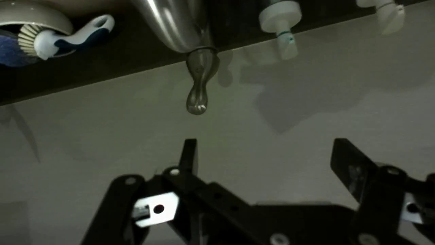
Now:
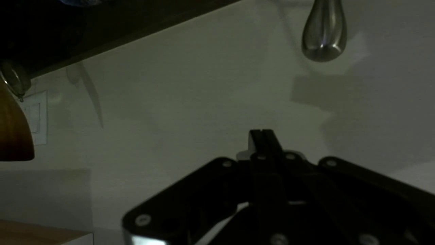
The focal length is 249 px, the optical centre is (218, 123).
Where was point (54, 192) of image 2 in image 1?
out of view
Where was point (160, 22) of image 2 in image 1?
[92, 76]
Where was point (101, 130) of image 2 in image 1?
[37, 164]
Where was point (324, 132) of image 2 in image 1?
[212, 155]
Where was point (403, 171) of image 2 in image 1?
[253, 174]
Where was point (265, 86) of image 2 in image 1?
[176, 126]
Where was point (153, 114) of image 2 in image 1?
[90, 148]
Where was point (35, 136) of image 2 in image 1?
out of view
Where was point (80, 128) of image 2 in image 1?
[13, 164]
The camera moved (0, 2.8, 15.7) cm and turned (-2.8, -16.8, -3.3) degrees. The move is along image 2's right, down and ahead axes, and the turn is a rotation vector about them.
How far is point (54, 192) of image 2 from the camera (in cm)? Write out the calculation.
Same point in image 1: out of view, so can't triangulate
Depth by eye ≈ 51.0 cm
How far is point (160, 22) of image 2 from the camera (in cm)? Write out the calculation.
Same point in image 1: (92, 76)
Lens distortion: small
Without the rotation = (92, 76) rotated by (2.8, 16.8, 3.3) degrees = (176, 64)
Parallax in y = 64 − 22 = 42 px
Pixels from centre = 64 − 123 = -59 px
Depth = (focal length × move down − pixels from centre × move ahead) / parallax = (249 × 2.8 − (-59) × 15.7) / 42 = (697.2 − (-926.3)) / 42 = 1623.5 / 42 = 38.7 cm
